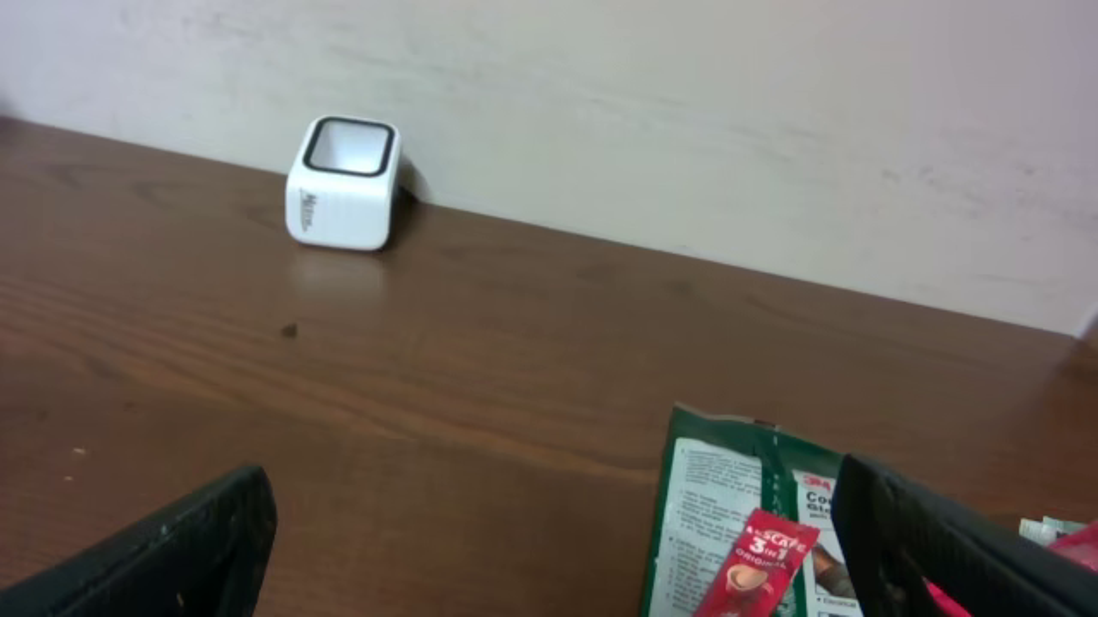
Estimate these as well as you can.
To grasp the white barcode scanner, what opening width is needed?

87 mm

